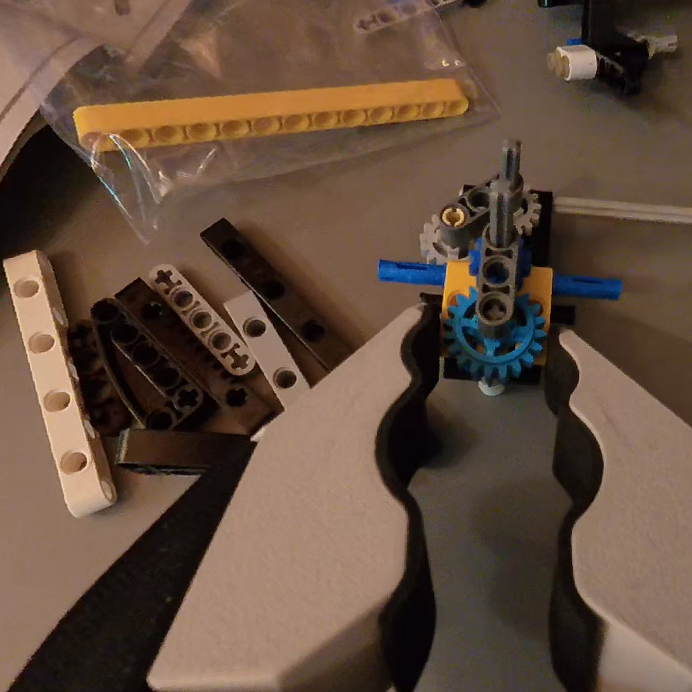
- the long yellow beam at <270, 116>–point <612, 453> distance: 135 mm
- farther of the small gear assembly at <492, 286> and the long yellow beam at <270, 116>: the long yellow beam
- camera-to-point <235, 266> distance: 178 mm
